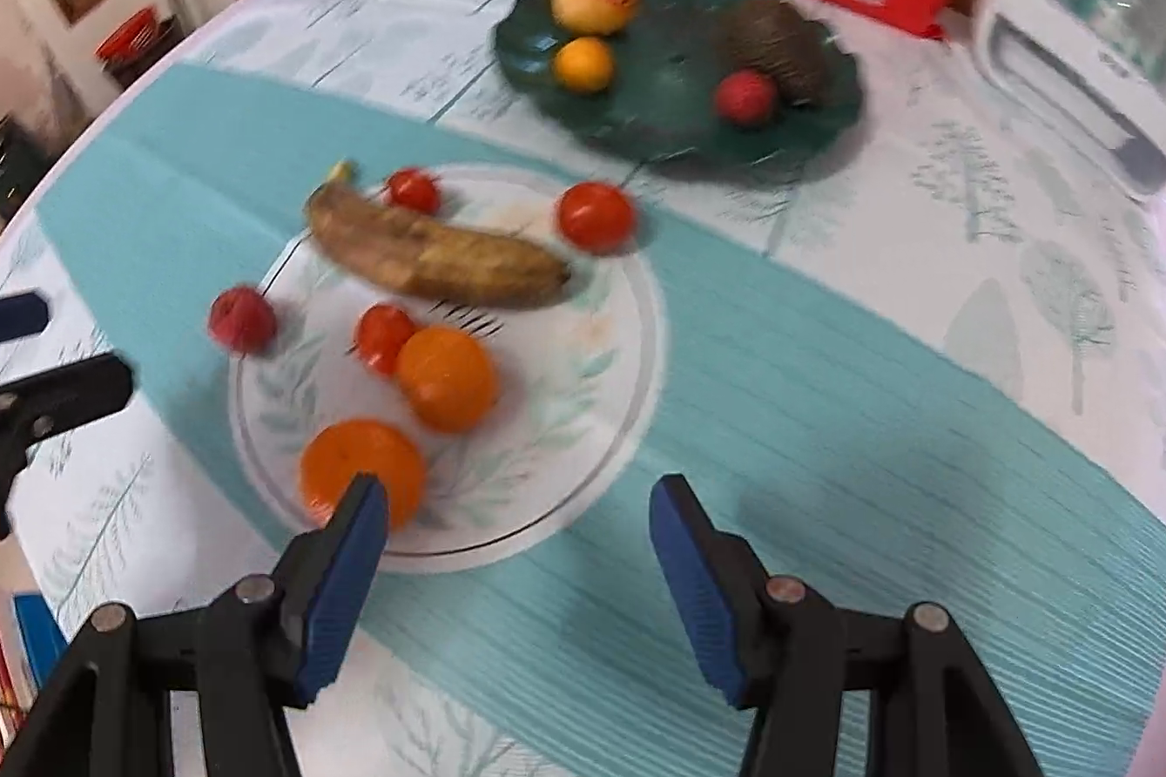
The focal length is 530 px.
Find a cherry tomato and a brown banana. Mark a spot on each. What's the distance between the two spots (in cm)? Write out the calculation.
Cherry tomato: pixel (383, 328), depth: about 21.0 cm
Brown banana: pixel (407, 253), depth: about 21.7 cm
Offset in the image plane: about 3.3 cm
Depth offset = 21.7 - 21.0 = 0.7 cm
Total distance = sqrt(offset in the image plane^2 + depth offset^2) = sqrt(3.3^2 + 0.7^2) = 3.4 cm
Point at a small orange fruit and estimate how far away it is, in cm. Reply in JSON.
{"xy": [582, 64], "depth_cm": 27.3}
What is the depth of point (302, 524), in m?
0.20
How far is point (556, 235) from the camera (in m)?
0.25
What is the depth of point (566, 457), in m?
0.20
